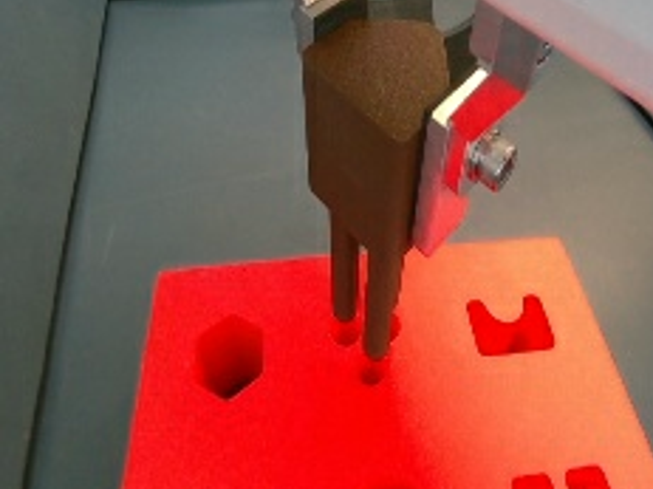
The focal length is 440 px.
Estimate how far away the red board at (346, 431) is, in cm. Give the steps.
Real size ≈ 22.8 cm
Endpoints: (134, 431), (640, 431)
Apparent size = 640 - 134 = 506 px
Distance = focal length · real size / apparent size = 440 · 22.8 / 506 = 19.8 cm
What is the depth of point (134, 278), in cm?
29.6
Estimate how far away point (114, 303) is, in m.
0.285
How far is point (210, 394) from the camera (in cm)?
20.3
